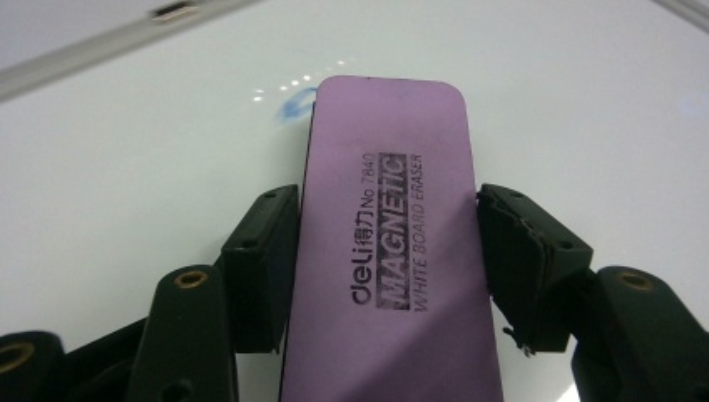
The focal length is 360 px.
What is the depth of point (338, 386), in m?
0.07
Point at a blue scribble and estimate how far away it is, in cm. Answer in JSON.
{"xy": [296, 108], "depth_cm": 15.1}
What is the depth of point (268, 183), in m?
0.13
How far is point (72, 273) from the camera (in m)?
0.12
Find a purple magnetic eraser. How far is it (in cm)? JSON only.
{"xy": [392, 337], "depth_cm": 7.5}
